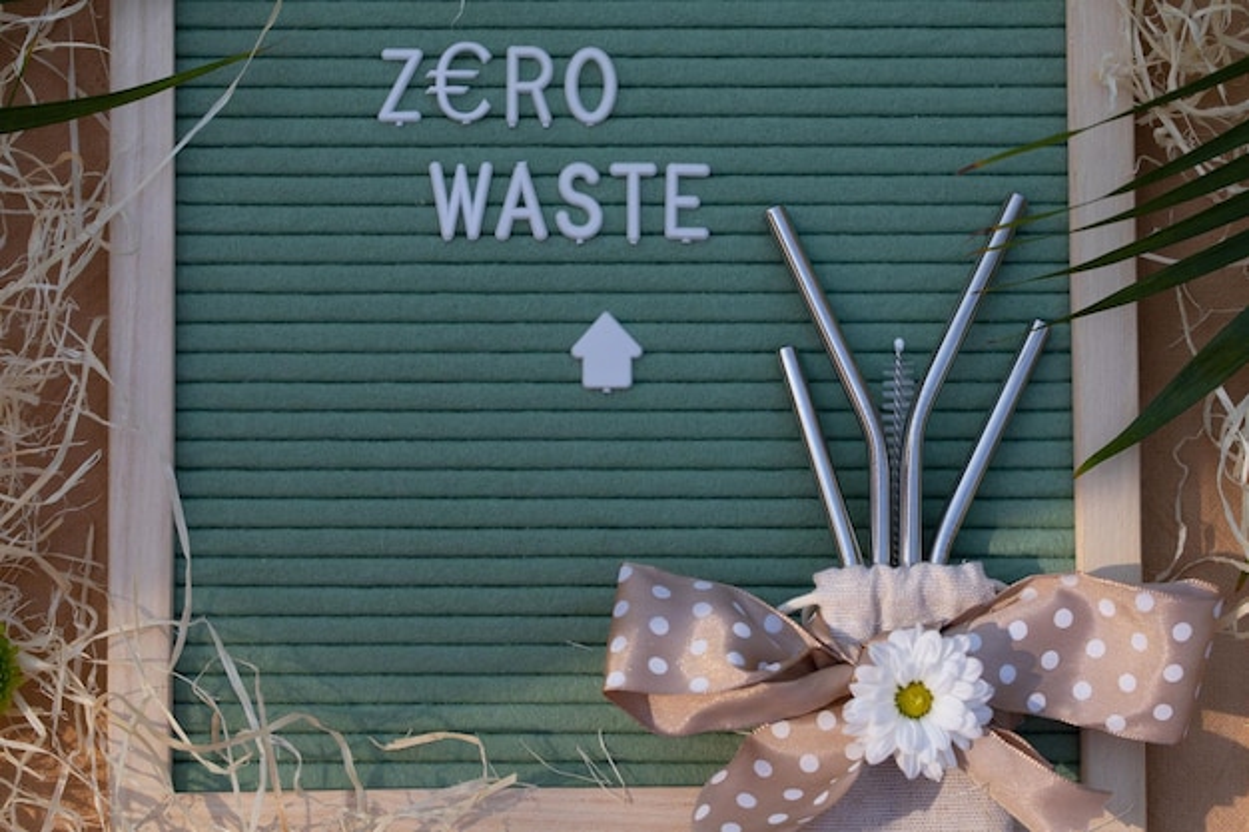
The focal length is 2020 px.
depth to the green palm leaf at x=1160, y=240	501 millimeters.
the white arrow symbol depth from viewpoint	560 millimeters.
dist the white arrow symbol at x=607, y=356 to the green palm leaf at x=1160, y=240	152 millimeters.
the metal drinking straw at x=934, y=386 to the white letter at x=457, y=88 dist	155 millimeters.
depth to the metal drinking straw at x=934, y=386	548 millimeters.
